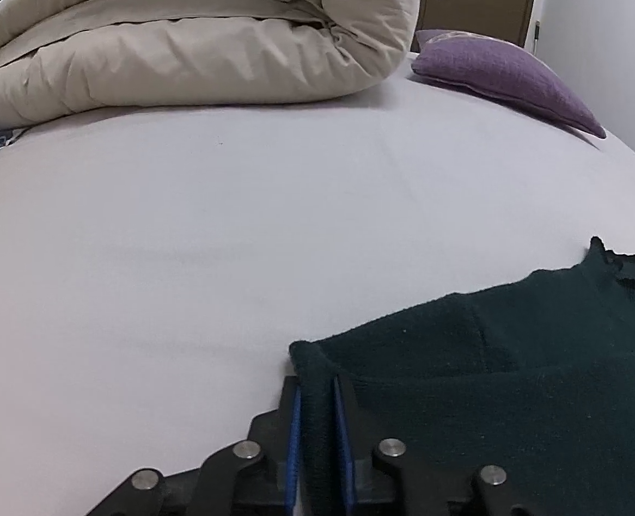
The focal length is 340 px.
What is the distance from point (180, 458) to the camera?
0.09 meters

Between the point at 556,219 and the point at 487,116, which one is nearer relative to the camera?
the point at 556,219

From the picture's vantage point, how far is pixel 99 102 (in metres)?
0.33

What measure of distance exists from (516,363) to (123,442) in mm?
161

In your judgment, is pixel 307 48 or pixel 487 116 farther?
pixel 487 116

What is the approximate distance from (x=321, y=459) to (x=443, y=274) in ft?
0.35

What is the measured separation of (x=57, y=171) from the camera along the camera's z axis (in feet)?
0.78

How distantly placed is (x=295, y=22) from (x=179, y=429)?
389mm

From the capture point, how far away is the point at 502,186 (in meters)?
0.24

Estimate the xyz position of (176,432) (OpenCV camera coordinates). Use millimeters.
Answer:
(-49, 59, 96)

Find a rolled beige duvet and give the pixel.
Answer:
(202,30)

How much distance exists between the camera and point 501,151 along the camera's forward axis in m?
0.30

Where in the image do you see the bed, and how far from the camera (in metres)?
(148, 248), 0.162 metres

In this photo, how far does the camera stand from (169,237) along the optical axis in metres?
0.17

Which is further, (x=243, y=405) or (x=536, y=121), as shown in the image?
(x=536, y=121)

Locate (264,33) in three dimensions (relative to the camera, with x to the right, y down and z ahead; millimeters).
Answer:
(-53, -238, 290)

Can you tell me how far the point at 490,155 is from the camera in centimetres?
29.0

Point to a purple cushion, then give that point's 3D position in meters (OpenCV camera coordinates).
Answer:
(502, 74), at (0.325, -0.337, 0.464)

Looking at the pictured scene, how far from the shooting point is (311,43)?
289 millimetres

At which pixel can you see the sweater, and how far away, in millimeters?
[556,384], 114 millimeters

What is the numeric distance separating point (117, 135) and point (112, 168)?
3.37 inches
